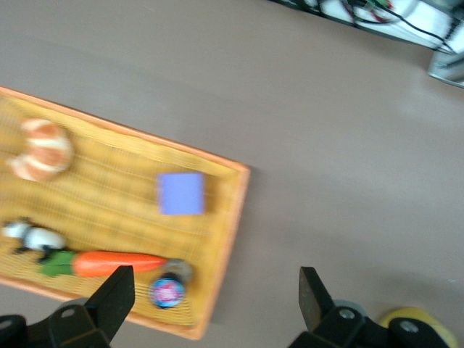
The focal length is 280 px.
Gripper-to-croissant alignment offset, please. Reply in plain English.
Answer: 27.2 centimetres to the left and 7.1 centimetres up should do it.
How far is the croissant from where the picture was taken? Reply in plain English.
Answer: The depth is 42.1 centimetres.
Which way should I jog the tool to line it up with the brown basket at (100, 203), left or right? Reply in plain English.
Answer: Left, I think.
